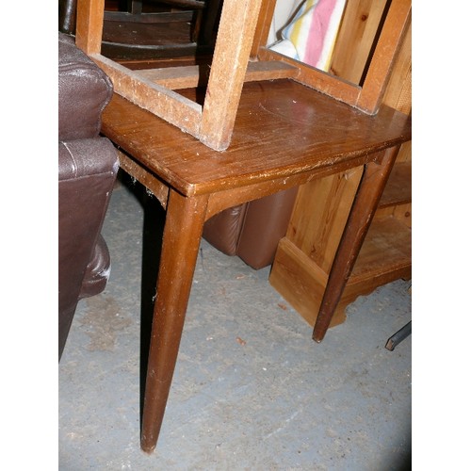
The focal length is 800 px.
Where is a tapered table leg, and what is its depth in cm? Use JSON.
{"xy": [171, 305], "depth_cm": 221.0}
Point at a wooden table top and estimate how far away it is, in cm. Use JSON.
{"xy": [257, 137], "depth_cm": 227.7}
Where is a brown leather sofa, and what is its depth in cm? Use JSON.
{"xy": [81, 182], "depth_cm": 197.4}
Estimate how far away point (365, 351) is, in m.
3.255
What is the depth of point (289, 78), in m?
2.834
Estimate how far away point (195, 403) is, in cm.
282.8
